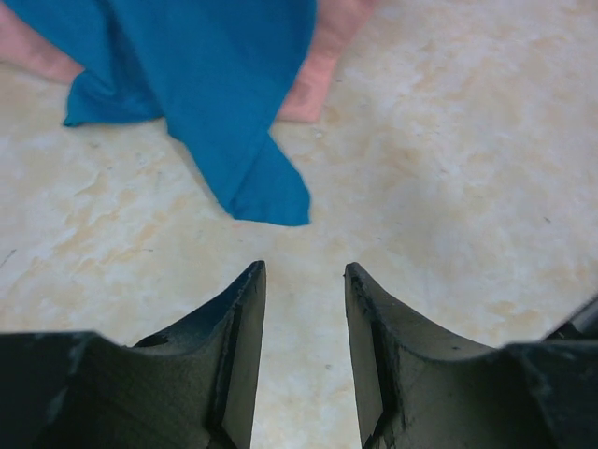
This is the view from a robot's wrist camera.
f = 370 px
To bring the tool in line with the pink garment at column 341, row 18, nudge it right.
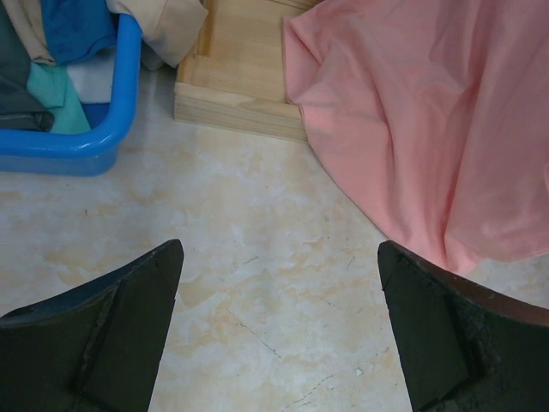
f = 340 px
To bring the tool in line with the blue bin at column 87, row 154, nudge it left.
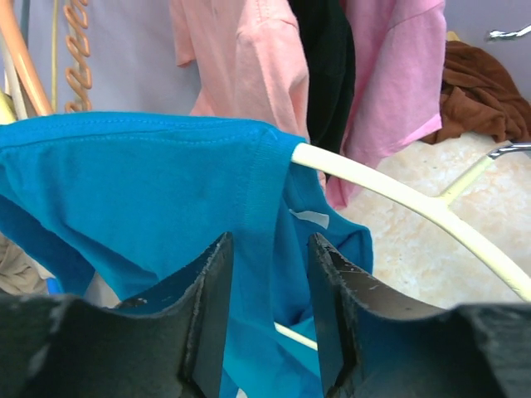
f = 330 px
To bring the tool in line with the teal-blue t-shirt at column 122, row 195, nudge it left.
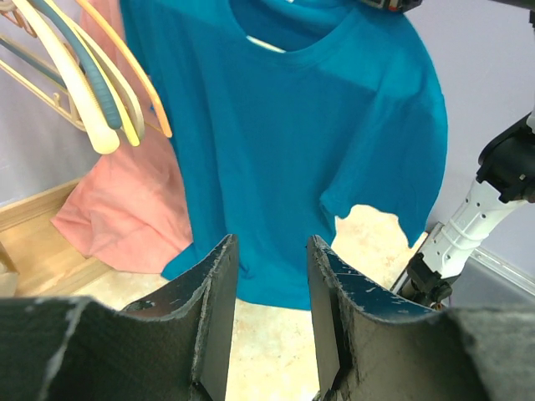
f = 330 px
To bring the tool in line with the t-shirt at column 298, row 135, nudge it right.
